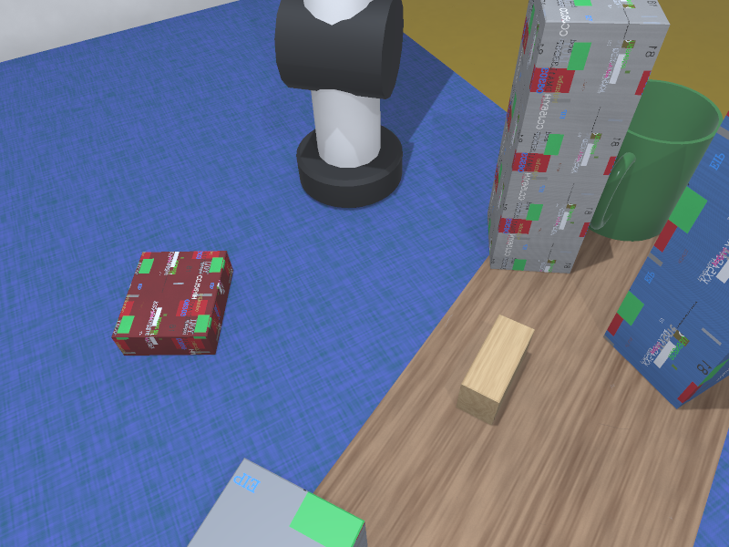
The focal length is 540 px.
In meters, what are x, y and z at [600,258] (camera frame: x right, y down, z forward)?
(0.206, -0.013, 0.473)

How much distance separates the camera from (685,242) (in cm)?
31.9

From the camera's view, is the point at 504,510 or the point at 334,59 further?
the point at 334,59

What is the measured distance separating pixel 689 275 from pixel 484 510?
7.54 inches

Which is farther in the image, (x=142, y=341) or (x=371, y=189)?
(x=371, y=189)

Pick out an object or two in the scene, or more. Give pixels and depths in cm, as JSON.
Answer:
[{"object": "box", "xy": [567, 124], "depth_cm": 35.3}, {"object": "mug", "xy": [655, 160], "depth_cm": 41.8}, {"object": "block", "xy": [494, 368], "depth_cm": 36.7}]

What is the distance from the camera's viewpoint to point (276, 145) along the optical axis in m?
0.597

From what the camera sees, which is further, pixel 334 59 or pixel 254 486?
pixel 334 59

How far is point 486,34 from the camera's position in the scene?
2.468m

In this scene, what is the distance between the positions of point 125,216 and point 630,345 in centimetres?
46.4

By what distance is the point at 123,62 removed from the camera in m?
0.724

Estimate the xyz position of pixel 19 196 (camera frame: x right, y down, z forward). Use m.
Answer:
(-0.354, -0.079, 0.556)

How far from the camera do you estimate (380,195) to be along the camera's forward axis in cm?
52.3

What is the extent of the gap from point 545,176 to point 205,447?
307mm

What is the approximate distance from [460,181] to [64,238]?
389 millimetres

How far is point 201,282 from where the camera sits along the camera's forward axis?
43.8 cm

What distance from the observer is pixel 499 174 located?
0.447m

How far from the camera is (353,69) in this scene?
42.2 cm
